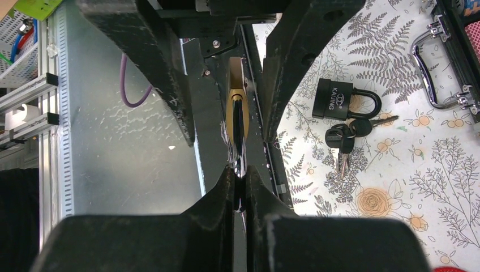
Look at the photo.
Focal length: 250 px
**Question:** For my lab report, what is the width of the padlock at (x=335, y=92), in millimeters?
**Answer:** Roughly 51 mm.

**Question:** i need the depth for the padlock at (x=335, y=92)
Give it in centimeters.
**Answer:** The depth is 34.1 cm.

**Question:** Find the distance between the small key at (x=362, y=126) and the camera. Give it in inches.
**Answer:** 13.4 in or so.

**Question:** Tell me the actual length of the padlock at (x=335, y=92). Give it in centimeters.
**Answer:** Roughly 8.8 cm at its longest.

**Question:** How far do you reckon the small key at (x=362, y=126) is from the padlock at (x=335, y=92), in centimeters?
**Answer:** I'd say 6.0 cm.

